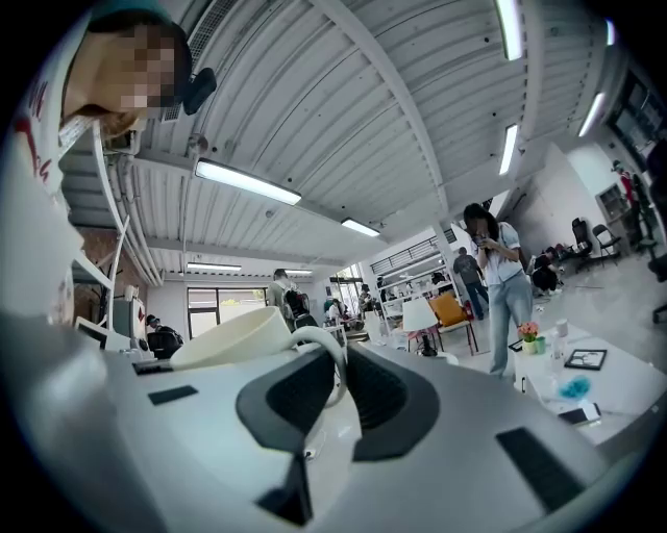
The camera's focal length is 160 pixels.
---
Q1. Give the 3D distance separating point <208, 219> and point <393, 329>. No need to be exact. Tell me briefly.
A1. Just about 5.0 meters.

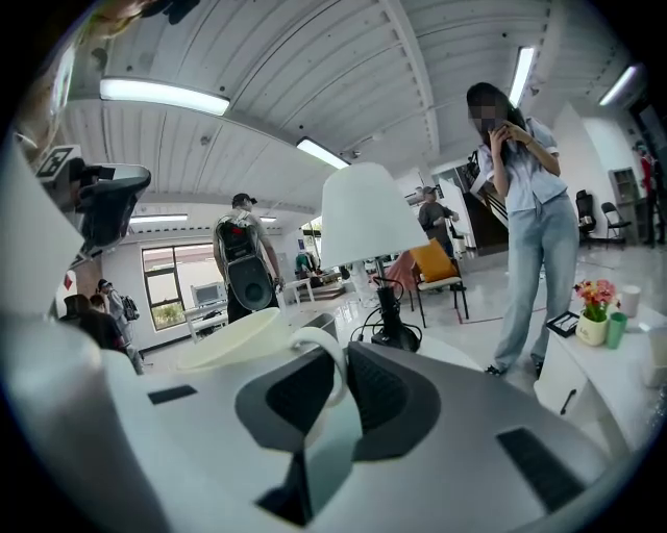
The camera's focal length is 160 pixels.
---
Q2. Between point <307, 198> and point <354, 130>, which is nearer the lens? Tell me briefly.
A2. Point <354, 130> is closer.

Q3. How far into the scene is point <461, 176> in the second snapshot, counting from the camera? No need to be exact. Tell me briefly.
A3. Roughly 4.1 meters.

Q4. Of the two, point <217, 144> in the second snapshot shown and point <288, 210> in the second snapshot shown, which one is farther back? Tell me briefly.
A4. Point <288, 210> in the second snapshot shown is the farther one.

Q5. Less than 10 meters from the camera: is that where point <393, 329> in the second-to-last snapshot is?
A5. Yes.

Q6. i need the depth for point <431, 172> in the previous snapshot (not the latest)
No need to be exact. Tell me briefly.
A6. Its depth is about 2.2 meters.

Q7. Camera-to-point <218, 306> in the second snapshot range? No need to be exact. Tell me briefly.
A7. Around 1.7 meters.

